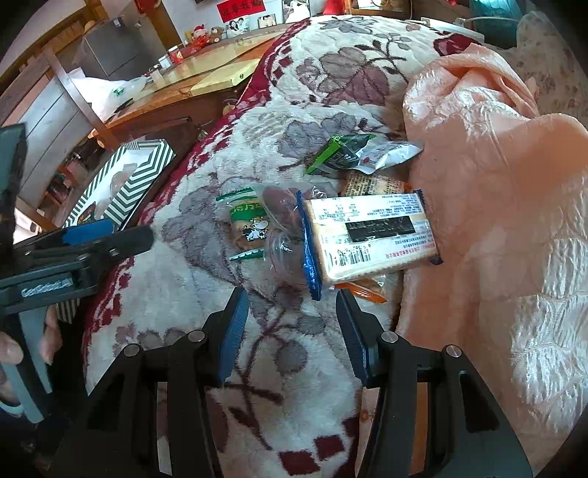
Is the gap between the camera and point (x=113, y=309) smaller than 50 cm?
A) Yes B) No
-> A)
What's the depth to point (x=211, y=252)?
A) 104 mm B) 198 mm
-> B)
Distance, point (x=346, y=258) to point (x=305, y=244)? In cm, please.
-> 2.6 cm
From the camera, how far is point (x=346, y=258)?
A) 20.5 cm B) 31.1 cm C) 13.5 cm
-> C)
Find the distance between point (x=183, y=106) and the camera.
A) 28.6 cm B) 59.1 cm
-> B)
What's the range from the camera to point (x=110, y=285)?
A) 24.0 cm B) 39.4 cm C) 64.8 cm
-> A)
